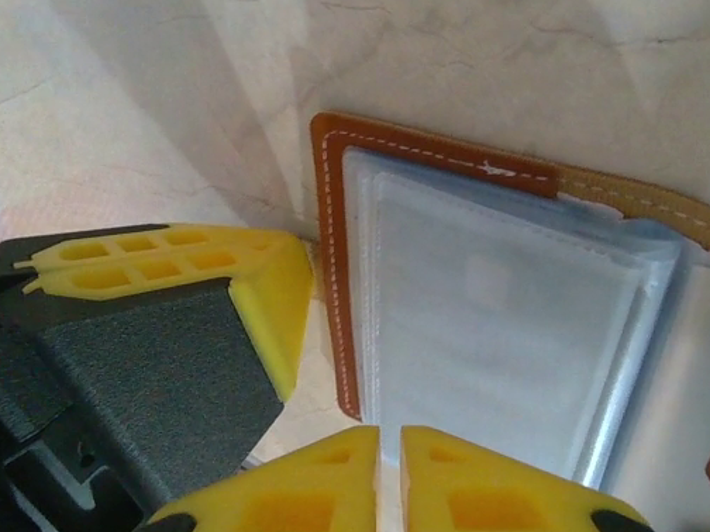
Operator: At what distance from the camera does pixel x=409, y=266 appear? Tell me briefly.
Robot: Depth: 0.121m.
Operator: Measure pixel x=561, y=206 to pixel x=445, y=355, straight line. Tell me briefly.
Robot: Just about 0.046m.
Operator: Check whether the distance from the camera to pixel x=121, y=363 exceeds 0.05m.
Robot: Yes
